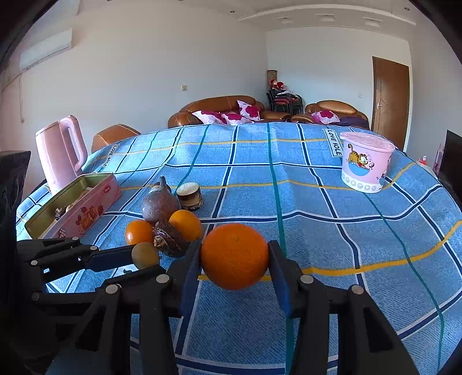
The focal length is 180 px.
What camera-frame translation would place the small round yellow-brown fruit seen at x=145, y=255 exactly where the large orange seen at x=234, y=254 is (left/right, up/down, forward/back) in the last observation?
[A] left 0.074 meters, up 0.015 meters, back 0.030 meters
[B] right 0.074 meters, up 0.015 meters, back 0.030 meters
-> [B] right 0.074 meters, up 0.015 meters, back 0.030 meters
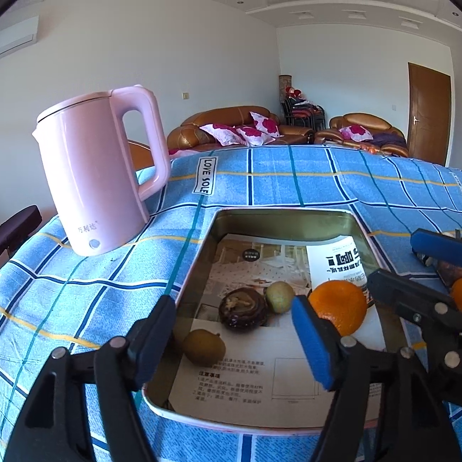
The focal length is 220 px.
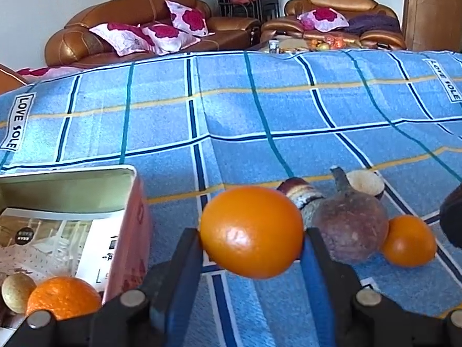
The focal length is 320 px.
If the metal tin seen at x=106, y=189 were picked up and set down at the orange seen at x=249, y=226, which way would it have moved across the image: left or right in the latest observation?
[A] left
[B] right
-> [B] right
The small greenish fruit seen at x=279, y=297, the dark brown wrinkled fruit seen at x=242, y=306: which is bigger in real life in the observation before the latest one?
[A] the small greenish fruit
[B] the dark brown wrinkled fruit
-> [B] the dark brown wrinkled fruit
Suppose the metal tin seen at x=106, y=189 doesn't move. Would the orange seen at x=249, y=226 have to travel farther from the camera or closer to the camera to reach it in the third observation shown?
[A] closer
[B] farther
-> [B] farther
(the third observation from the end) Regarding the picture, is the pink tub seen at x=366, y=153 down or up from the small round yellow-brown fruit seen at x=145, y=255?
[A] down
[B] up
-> [B] up
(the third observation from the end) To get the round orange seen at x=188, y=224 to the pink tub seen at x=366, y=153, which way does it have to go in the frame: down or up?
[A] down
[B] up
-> [B] up
